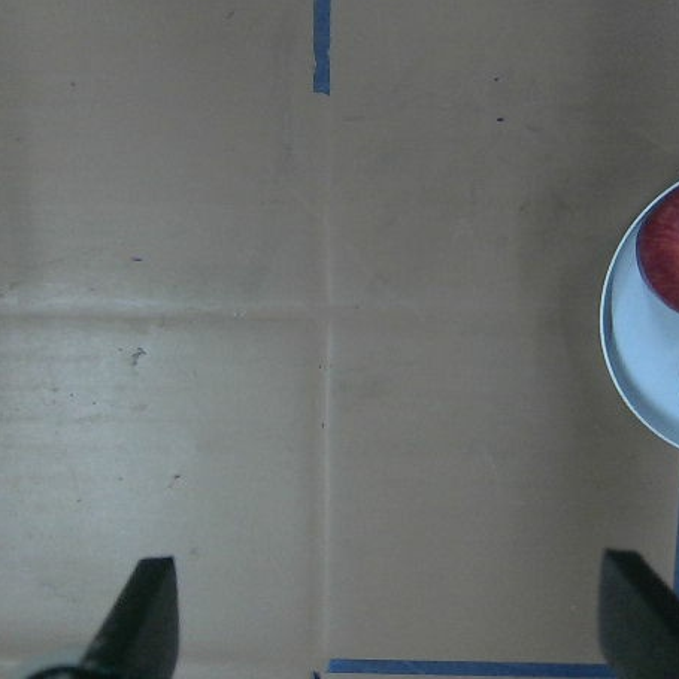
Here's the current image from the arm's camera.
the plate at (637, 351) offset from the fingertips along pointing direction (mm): 267
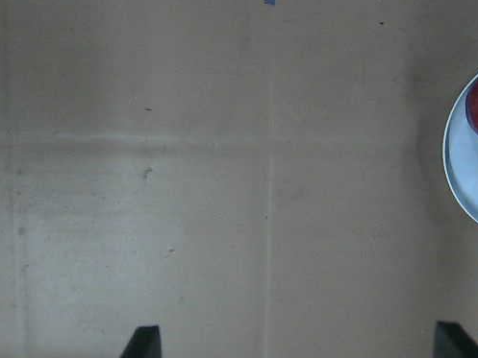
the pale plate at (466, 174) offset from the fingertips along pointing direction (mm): 282
